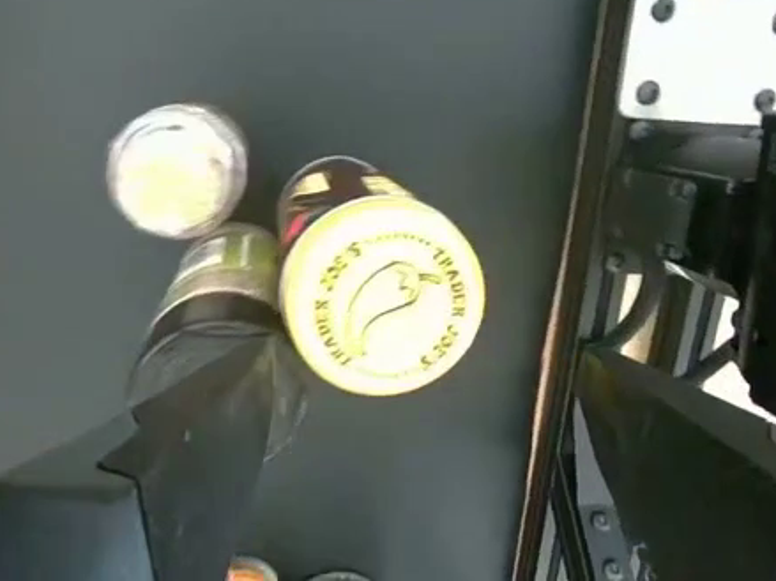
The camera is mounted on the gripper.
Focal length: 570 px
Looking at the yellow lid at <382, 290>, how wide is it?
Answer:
0.048 meters.
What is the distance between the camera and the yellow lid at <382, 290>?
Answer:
0.135 meters.
